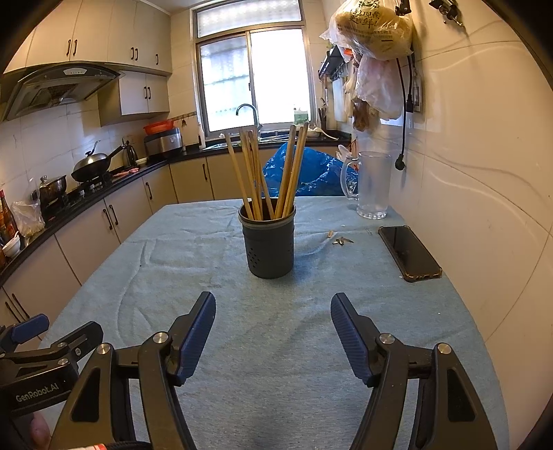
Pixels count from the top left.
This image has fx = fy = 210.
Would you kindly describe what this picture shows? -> A black robotic gripper reaches over a table with a blue-grey covering that holds a dark pot of wooden sticks, a clear jug, a phone and a few small items, in a kitchen with beige cabinets and a window.
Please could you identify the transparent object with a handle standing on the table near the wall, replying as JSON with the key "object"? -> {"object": "clear jug"}
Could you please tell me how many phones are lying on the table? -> Just one phone.
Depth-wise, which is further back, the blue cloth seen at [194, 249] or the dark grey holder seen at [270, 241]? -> the blue cloth
